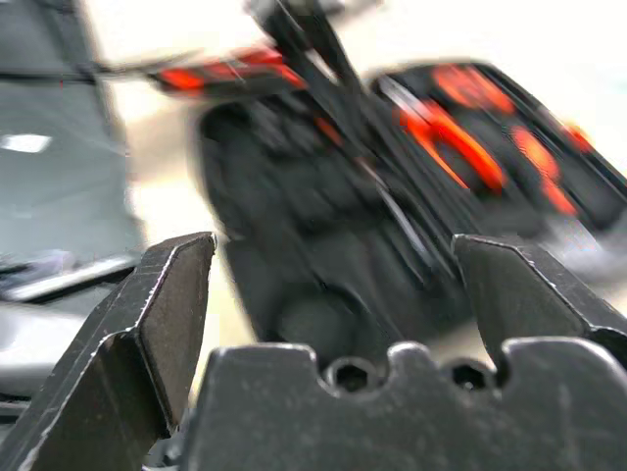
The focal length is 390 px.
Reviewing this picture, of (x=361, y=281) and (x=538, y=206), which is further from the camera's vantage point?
(x=538, y=206)

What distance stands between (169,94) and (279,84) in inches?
4.07

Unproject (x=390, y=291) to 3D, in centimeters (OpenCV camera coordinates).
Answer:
(4.6, 3.3, 22.5)

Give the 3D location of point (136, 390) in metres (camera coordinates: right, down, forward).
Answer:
(-0.028, 0.025, 0.061)

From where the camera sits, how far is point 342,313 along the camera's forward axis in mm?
218

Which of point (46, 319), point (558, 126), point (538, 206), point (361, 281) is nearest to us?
point (361, 281)

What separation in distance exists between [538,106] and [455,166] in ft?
0.349

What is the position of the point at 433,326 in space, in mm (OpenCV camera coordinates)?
(69, 52, 219)

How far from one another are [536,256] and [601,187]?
26.8 centimetres

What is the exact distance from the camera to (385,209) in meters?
0.265

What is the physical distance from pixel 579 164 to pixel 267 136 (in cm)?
23.7

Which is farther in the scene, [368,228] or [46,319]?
[46,319]

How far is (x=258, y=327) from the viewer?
0.206m

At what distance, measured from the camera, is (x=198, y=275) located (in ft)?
0.288

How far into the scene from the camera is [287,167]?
29.6cm

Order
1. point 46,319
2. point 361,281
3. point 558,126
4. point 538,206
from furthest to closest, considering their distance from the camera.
point 46,319 > point 558,126 > point 538,206 > point 361,281

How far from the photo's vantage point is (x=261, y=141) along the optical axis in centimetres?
30.8

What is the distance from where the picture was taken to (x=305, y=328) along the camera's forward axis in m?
0.214

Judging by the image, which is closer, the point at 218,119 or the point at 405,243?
the point at 405,243

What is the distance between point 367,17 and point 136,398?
0.503 meters

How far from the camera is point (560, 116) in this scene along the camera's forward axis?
348 mm

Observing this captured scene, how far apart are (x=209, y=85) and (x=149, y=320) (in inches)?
13.15

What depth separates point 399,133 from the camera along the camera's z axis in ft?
0.982
